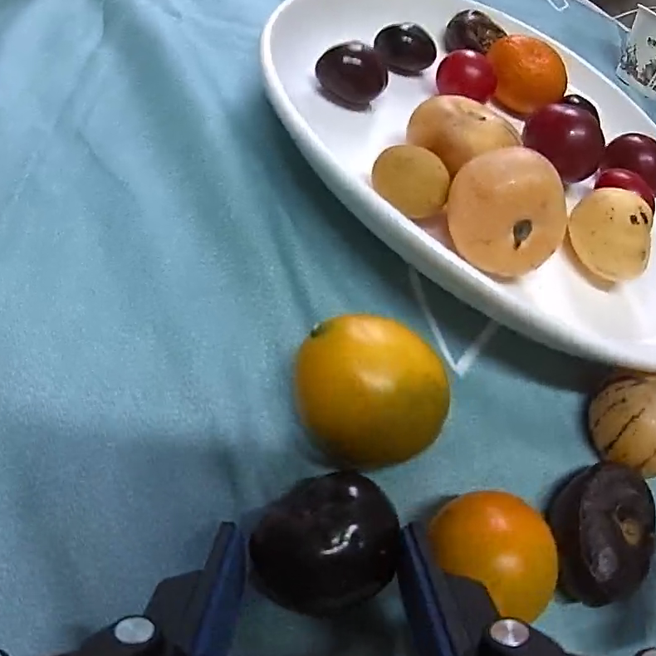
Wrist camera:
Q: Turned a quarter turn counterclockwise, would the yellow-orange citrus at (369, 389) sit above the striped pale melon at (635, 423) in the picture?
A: no
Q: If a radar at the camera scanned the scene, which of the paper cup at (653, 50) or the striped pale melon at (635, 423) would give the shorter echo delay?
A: the striped pale melon
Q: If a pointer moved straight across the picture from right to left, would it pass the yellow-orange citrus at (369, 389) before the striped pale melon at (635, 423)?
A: no
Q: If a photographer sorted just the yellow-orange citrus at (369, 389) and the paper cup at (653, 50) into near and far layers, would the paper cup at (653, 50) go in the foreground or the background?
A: the background
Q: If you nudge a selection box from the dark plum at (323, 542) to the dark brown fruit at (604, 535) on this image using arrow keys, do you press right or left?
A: right
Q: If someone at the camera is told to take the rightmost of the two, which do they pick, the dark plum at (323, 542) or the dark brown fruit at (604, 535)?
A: the dark brown fruit
